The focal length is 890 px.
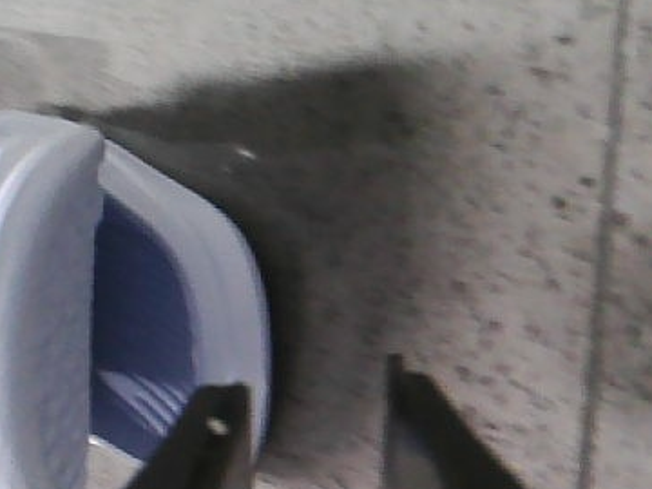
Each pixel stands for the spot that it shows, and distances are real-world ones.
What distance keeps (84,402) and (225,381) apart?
4.1cm

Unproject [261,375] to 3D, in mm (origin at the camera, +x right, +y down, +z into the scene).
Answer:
(-16, 32, 220)

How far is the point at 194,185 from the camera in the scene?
0.898 ft

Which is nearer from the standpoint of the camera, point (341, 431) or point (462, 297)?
point (462, 297)

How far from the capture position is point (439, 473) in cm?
9.3

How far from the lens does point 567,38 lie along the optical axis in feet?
0.527

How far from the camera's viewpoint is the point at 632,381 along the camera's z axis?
15.1 cm

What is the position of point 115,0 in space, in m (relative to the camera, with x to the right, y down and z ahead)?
(-0.078, -0.091, 0.326)

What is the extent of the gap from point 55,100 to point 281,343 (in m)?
0.197

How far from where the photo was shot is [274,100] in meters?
0.238

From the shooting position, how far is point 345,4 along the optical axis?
0.701 feet

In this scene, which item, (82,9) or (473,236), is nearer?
(473,236)

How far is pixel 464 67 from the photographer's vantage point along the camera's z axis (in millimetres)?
182

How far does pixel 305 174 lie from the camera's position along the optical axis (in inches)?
8.93

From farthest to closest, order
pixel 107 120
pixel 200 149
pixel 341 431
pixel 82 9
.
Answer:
pixel 82 9 > pixel 107 120 > pixel 200 149 > pixel 341 431

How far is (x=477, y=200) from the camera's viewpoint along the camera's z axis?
17.8 cm

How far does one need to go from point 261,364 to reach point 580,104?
0.334 feet

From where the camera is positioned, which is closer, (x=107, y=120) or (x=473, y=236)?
(x=473, y=236)

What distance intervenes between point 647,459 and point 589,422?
12 mm

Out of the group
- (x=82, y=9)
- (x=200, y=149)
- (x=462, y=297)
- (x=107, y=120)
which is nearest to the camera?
(x=462, y=297)

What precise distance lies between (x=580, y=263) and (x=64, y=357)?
0.322 ft

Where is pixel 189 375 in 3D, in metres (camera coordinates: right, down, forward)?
(-0.034, 0.032, 0.220)
